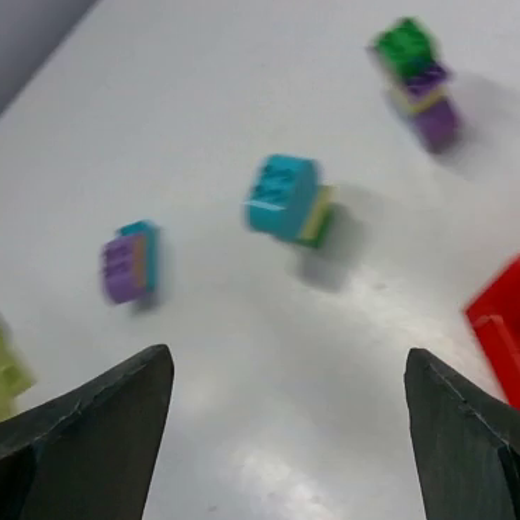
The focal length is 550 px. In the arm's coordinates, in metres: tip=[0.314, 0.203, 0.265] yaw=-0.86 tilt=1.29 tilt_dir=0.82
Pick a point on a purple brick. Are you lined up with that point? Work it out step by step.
Purple brick: at (437, 124)
Going straight down, the gripper lands at: (437, 452)
Error right in the picture ≈ 0.027 m
Error up in the picture ≈ 0.233 m
Picture right, in the arm's axes = (cos(yaw), sin(yaw)) = (cos(-0.86), sin(-0.86)) = (0.652, -0.758)
Picture up, in the arm's axes = (-sin(yaw), cos(yaw)) = (0.758, 0.652)
Move = error right · picture right + error up · picture up = 0.027 · (0.652, -0.758) + 0.233 · (0.758, 0.652) = (0.194, 0.131) m
Target = tip + move = (0.314, 0.203) + (0.194, 0.131) = (0.508, 0.334) m
Length of the move = √(0.194² + 0.131²) = 0.234 m
Lined up (within 0.02 m)? 0.234 ≥ 0.02, so no
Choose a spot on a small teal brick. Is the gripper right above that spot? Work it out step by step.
Small teal brick: at (281, 200)
Going straight down, the gripper lands at: (437, 452)
Error right in the picture ≈ -0.080 m
Error up in the picture ≈ 0.166 m
Picture right, in the arm's axes = (cos(yaw), sin(yaw)) = (cos(-0.86), sin(-0.86)) = (0.652, -0.758)
Picture up, in the arm's axes = (-sin(yaw), cos(yaw)) = (0.758, 0.652)
Move = error right · picture right + error up · picture up = -0.080 · (0.652, -0.758) + 0.166 · (0.758, 0.652) = (0.074, 0.169) m
Target = tip + move = (0.314, 0.203) + (0.074, 0.169) = (0.388, 0.372) m
Length of the move = √(0.074² + 0.169²) = 0.184 m
Lined up (within 0.02 m)? 0.184 ≥ 0.02, so no
